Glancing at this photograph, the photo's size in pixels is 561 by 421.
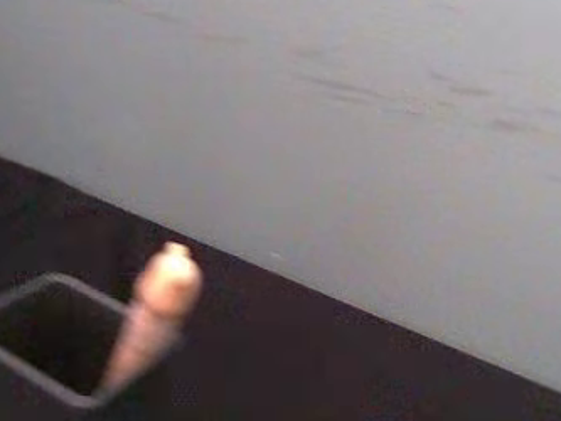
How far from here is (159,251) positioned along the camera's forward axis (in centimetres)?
53.5

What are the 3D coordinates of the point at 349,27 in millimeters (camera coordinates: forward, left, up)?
(463, -47, 125)

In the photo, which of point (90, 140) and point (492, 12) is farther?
point (90, 140)

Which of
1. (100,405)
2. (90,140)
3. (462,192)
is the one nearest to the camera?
(100,405)

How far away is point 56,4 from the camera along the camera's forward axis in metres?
0.580

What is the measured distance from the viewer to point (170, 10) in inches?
20.73

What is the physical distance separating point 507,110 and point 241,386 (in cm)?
24.2

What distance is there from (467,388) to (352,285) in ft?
0.394

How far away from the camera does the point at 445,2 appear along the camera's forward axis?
1.410 feet

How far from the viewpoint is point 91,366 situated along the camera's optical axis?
0.848ft

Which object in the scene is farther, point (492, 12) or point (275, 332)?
point (275, 332)

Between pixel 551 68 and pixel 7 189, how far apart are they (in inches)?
17.98

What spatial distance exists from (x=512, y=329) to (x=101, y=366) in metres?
0.317

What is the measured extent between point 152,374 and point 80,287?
0.173 ft

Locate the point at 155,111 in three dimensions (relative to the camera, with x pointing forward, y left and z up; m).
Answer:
(0.563, 0.106, 0.083)

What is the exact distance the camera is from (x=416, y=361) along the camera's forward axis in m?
0.459

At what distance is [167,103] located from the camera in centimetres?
55.4

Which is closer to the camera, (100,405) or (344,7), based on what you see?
(100,405)

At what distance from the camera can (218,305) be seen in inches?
18.88

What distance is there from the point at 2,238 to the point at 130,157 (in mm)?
133

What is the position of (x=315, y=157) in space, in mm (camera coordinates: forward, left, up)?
(504, -26, 39)

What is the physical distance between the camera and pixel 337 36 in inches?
18.47

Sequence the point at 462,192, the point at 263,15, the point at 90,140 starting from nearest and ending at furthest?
1. the point at 462,192
2. the point at 263,15
3. the point at 90,140
